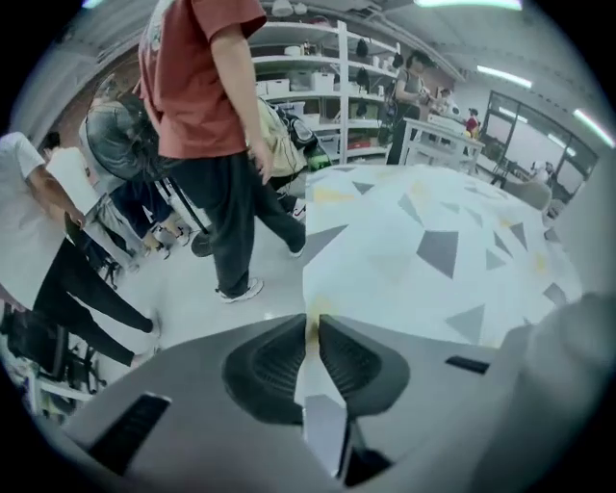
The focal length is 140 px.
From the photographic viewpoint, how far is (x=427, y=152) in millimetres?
922

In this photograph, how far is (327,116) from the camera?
6.067 ft

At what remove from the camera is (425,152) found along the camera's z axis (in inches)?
37.11

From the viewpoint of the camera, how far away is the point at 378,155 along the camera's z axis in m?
2.303

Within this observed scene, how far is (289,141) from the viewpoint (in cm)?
87.0
